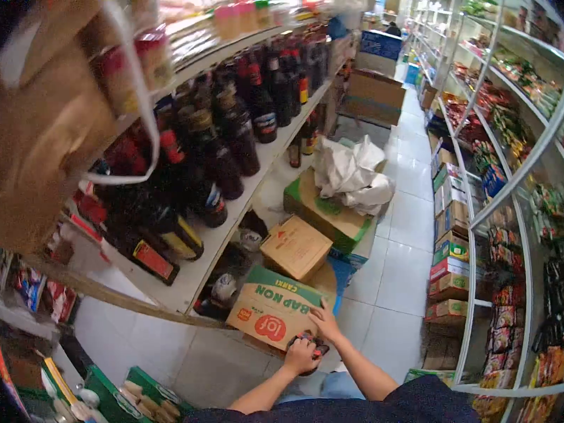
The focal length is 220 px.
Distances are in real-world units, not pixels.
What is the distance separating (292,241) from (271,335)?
31.1 centimetres

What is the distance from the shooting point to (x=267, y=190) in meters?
1.03

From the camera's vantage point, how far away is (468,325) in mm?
605

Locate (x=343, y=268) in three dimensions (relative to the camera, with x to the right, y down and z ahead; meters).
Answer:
(0.252, 0.235, 0.853)

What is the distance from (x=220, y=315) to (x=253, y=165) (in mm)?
472

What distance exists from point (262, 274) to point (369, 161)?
21.72 inches

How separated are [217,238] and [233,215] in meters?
0.08

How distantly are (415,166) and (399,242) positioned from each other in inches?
46.47

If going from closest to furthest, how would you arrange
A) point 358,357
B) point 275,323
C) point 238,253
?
point 358,357 < point 275,323 < point 238,253

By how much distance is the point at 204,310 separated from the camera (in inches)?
23.17

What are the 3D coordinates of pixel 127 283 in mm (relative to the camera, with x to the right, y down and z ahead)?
(-440, 200, 473)

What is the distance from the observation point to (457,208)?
1106 millimetres

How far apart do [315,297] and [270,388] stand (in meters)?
0.30

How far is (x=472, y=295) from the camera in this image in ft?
2.23

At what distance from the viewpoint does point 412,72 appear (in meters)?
2.29

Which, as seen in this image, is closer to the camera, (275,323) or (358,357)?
(358,357)

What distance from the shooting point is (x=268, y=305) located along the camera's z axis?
1.987ft

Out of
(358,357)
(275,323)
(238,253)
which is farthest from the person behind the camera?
(238,253)

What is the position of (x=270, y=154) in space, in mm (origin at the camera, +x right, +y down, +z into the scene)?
(-37, -184, 688)

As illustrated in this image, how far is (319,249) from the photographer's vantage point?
0.68 meters

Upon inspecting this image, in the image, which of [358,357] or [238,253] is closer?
[358,357]

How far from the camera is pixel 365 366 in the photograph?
350mm

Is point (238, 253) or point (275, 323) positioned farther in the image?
point (238, 253)
